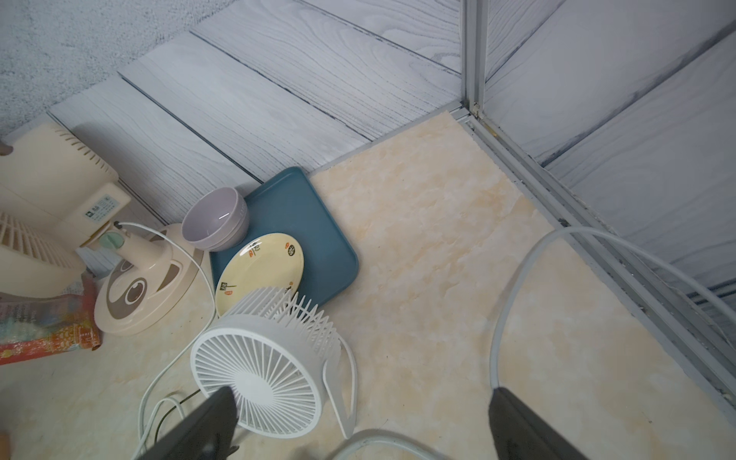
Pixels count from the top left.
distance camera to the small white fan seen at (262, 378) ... 22 cm
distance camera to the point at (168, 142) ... 44 cm
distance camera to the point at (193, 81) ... 40 cm
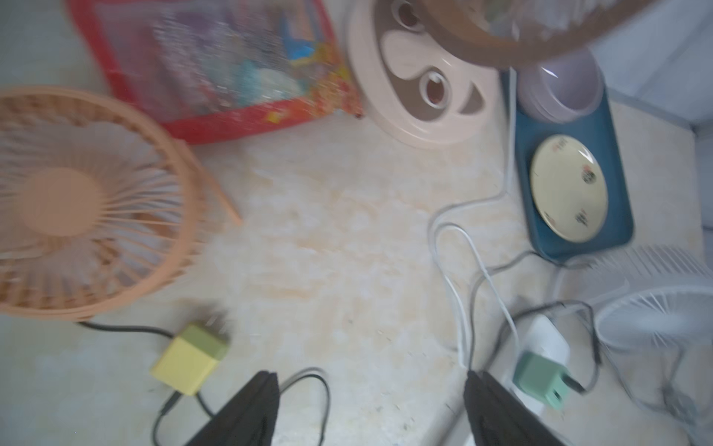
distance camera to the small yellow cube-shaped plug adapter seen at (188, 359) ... 20 cm
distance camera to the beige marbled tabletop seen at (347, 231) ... 28 cm
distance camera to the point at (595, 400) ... 37 cm
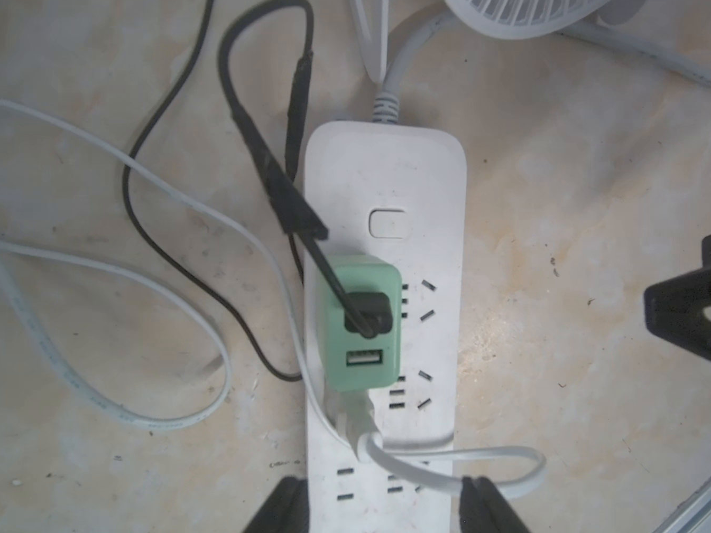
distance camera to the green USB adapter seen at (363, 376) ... 11 cm
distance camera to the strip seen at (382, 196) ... 15 cm
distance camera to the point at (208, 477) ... 19 cm
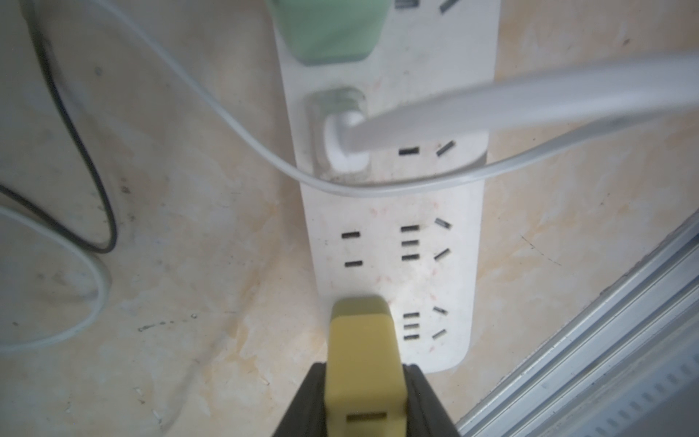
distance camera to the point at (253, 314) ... 14 cm
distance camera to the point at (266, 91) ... 10 cm
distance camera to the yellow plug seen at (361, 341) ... 9 cm
